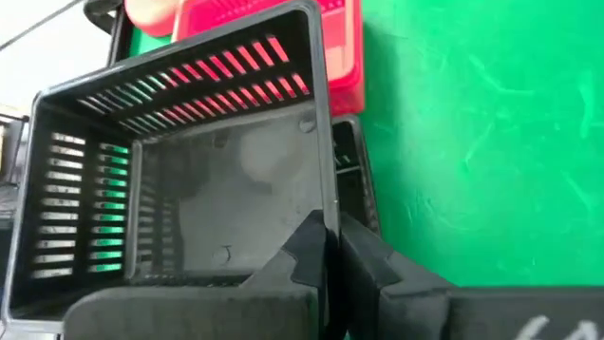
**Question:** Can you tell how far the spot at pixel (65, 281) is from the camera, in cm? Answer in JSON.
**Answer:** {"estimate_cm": 15.2}

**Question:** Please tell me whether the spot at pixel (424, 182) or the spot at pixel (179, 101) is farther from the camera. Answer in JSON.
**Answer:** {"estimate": "spot at pixel (424, 182)"}

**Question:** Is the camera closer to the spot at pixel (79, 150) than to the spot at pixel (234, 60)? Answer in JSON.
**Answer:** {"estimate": false}

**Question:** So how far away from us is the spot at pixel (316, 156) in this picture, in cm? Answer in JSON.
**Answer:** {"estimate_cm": 15.6}

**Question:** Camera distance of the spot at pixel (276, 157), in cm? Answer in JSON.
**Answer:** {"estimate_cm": 16.4}

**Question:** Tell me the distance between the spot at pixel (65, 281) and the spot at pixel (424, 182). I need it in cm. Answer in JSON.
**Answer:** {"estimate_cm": 20.7}

